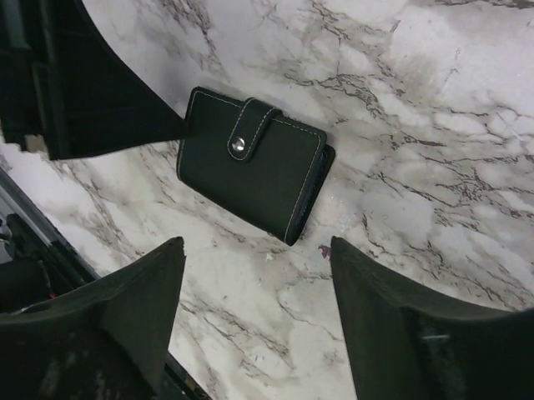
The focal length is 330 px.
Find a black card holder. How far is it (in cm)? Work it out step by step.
Pixel: (260, 162)
Edges: (224, 208), (273, 107)
Apparent size = sqrt((273 - 224)^2 + (208 - 107)^2) = 112 px
Real size: about 8.0 cm
Depth = focal length * real size / apparent size = 330 * 8.0 / 112 = 23.6 cm
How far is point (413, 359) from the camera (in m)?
0.061
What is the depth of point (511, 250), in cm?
16.7
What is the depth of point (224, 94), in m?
0.236
